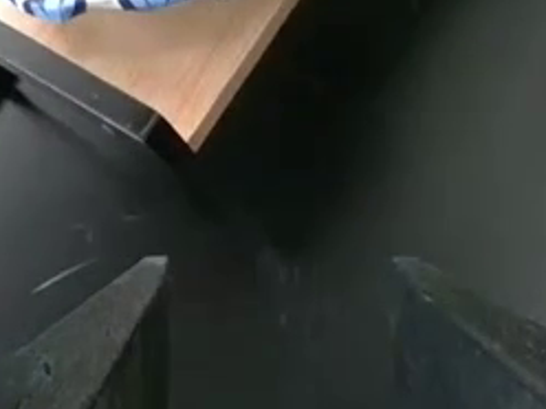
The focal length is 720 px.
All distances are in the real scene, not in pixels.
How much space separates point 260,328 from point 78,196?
14.2 cm

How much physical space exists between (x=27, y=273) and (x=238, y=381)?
0.15 m

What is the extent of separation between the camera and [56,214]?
438 millimetres

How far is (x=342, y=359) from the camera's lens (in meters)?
0.39

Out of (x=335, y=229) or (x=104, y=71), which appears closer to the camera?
(x=104, y=71)

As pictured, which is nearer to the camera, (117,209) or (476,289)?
(476,289)

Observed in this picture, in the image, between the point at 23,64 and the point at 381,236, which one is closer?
the point at 23,64

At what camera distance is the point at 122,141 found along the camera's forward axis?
0.44 m

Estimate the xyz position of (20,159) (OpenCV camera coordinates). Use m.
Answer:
(-0.165, -0.030, 0.453)

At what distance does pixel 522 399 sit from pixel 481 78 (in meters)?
0.37

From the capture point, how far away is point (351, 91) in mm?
424

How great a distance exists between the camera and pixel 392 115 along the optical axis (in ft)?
1.36

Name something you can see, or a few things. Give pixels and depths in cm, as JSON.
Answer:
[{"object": "shelf", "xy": [263, 23], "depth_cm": 27.5}]

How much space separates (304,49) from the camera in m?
0.44

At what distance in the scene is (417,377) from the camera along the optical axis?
0.10 m

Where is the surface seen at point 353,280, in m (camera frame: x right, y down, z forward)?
(0.042, 0.040, 0.395)

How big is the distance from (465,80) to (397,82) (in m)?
0.04

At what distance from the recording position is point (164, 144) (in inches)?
9.76
